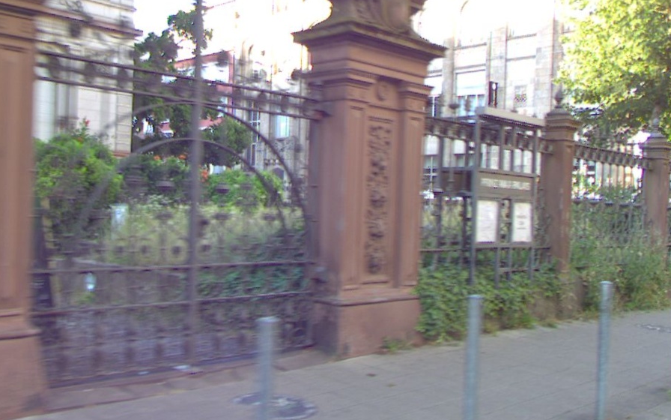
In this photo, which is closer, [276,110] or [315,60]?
[276,110]

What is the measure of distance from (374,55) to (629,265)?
641 cm

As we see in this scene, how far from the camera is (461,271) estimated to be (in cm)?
815

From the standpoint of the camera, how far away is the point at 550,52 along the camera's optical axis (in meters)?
49.2

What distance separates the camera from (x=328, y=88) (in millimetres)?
6782

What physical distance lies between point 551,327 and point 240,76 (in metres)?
4.81

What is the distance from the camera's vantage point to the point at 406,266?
7356mm

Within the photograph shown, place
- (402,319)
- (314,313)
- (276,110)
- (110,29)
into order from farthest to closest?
(402,319) > (314,313) > (276,110) > (110,29)

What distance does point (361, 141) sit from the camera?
6803 mm

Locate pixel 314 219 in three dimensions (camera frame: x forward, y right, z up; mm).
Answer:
(6702, -195, -81)

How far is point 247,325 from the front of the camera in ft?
23.7

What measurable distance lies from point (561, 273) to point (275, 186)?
16.5 ft

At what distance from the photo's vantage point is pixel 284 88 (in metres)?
6.30

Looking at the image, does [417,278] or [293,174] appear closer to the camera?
[293,174]

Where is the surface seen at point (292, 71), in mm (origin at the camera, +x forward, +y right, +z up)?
(6344, -371, 1128)

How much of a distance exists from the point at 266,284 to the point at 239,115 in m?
1.83

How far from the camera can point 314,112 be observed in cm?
658

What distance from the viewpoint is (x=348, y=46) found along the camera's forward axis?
21.7ft

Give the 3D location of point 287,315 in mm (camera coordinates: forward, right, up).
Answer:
(6435, -416, -876)

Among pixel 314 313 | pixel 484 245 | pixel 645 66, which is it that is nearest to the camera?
pixel 314 313

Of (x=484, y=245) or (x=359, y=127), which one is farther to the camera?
(x=484, y=245)

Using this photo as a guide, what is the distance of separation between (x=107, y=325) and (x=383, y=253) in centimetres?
276

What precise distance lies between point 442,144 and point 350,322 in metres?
2.58
